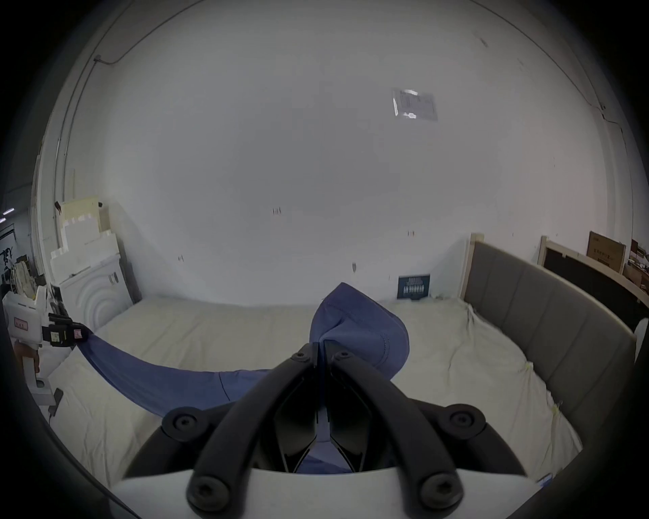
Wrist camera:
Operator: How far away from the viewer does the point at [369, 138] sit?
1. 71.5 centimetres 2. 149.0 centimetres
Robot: 1. 71.5 centimetres
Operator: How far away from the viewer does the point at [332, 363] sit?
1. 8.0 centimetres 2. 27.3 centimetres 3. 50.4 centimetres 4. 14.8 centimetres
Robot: 1. 8.0 centimetres
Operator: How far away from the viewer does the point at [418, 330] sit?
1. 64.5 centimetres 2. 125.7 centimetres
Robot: 1. 64.5 centimetres
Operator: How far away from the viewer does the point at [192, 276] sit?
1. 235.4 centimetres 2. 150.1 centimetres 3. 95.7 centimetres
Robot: 3. 95.7 centimetres
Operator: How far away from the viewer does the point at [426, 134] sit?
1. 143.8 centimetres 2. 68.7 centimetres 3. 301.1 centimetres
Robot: 2. 68.7 centimetres
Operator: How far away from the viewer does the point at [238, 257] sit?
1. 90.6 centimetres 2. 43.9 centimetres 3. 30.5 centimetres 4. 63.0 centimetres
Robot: 1. 90.6 centimetres
